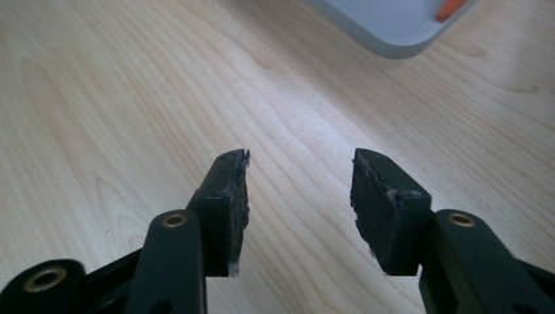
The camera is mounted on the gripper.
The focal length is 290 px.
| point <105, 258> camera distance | 16 cm |
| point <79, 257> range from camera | 17 cm |
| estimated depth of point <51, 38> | 22 cm |
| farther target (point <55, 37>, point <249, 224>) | Point <55, 37> |
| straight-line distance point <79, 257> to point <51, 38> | 17 cm |
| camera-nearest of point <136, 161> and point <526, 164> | Point <526, 164> |
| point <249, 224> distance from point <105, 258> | 9 cm |
